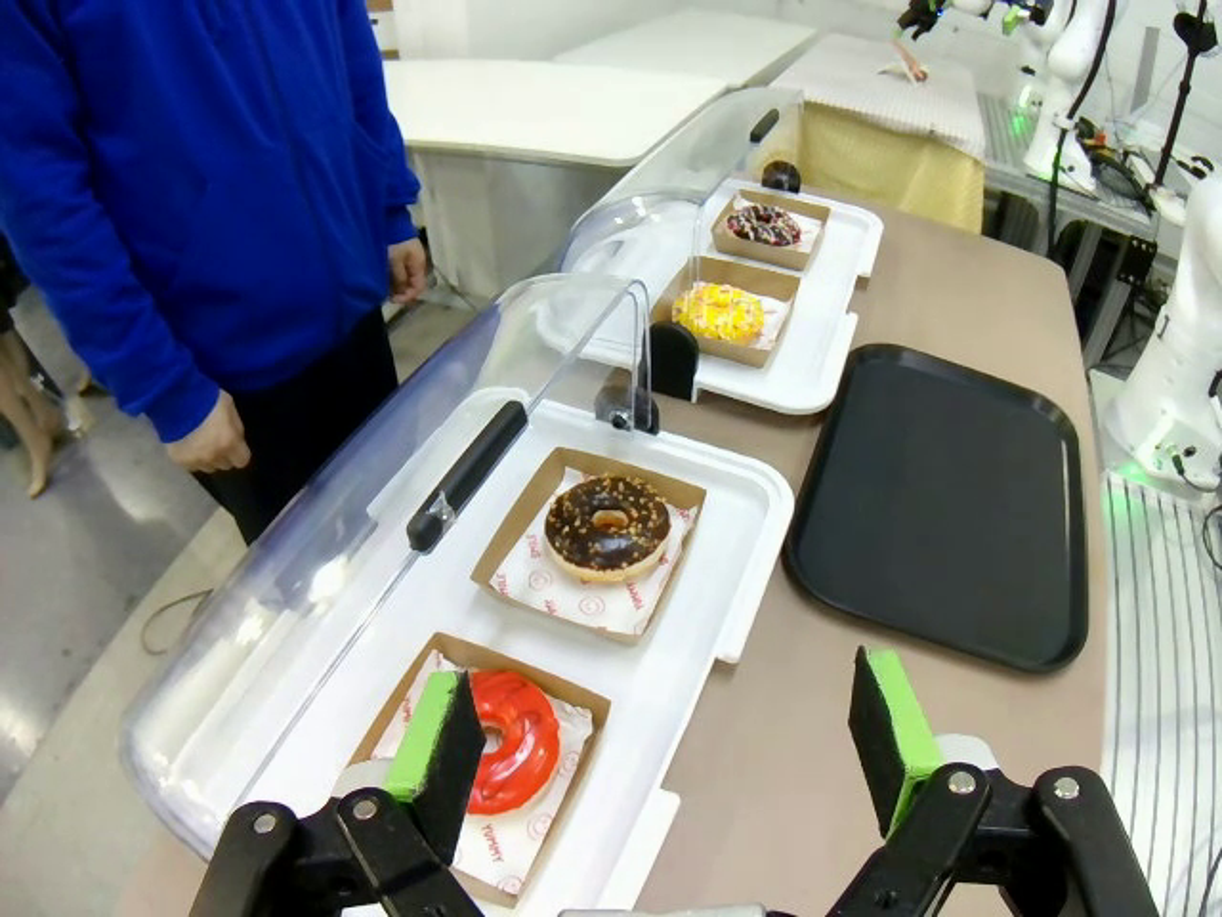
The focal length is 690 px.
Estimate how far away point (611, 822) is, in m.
0.38
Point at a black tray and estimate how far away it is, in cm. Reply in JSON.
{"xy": [940, 530], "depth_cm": 54.0}
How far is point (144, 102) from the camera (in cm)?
45.6
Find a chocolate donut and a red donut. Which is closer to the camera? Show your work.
Chocolate donut: pixel (608, 524), depth: about 51.2 cm
Red donut: pixel (510, 705), depth: about 39.9 cm
Depths: 39.9 < 51.2
Closer: red donut
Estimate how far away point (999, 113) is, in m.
1.46
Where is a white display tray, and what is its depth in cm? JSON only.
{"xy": [249, 692], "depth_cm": 42.3}
